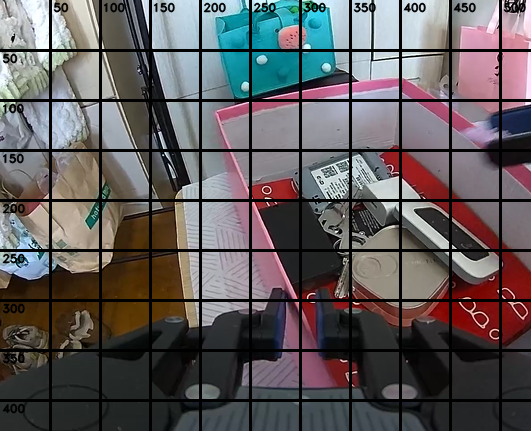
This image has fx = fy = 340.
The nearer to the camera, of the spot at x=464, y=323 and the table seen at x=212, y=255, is the spot at x=464, y=323.
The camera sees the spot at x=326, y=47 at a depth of 32 inches.
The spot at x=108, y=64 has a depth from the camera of 37 inches.
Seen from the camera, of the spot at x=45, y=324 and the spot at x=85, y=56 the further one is the spot at x=45, y=324.
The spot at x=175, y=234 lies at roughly 50 inches from the camera.
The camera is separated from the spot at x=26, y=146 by 40 inches.
